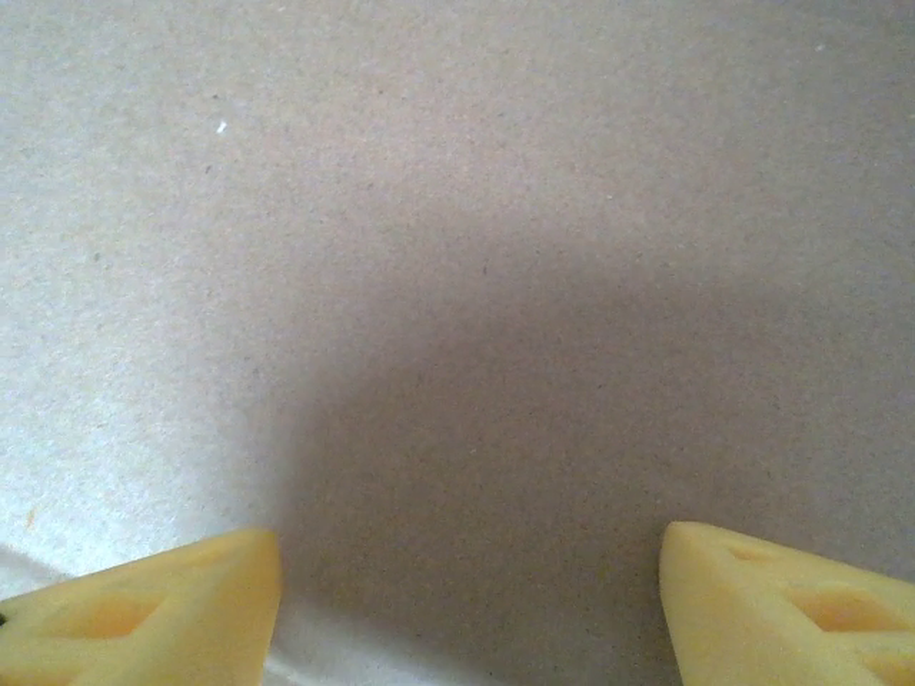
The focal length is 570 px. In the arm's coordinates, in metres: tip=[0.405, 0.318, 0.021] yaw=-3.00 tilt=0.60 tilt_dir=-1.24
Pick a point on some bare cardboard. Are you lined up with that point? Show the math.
Bare cardboard: pixel (472, 257)
Spot straight below the gripper: (474, 547)
Error right in the picture ≈ 0.001 m
Error up in the picture ≈ 0.052 m
Picture right, in the arm's axes = (cos(yaw), sin(yaw)) = (cos(-3.00), sin(-3.00)) = (-0.990, -0.141)
Picture up, in the arm's axes = (-sin(yaw), cos(yaw)) = (0.141, -0.990)
Move = error right × picture right + error up × picture up = 0.001 × (-0.990, -0.141) + 0.052 × (0.141, -0.990) = (0.006, -0.052) m
Target = tip + move = (0.405, 0.318) + (0.006, -0.052) = (0.411, 0.266) m
Distance to move = √(0.006² + (-0.052)²) = 0.052 m
Lined up (within 0.02 m)? 0.052 ≥ 0.02, so no
